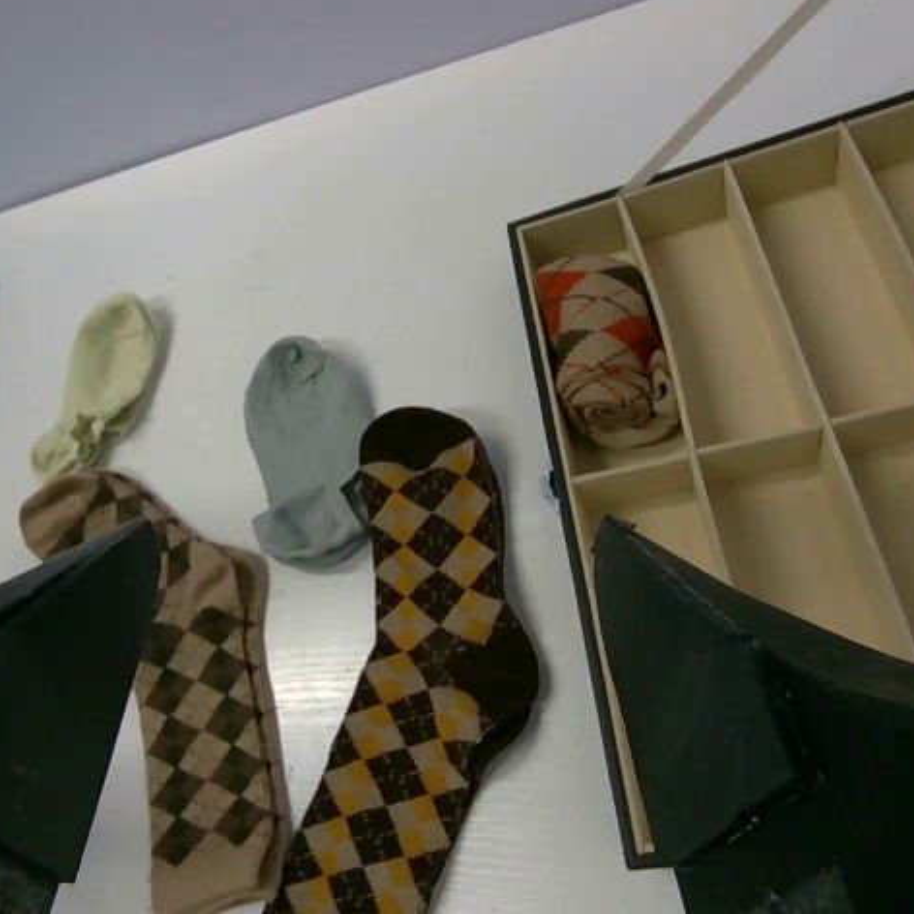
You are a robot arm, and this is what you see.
The left/right gap between the gripper fingers and the black-framed wooden box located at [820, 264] measures 235 millimetres right.
Counting only the direction the gripper points, the black-framed wooden box is ahead of the jaw tips by 264 millimetres.
Laterally, the small grey ankle sock located at [308, 409] lies away from the gripper tips by 56 millimetres left.
Relative to the end effector, the argyle sock located at [446, 692] falls on the right.
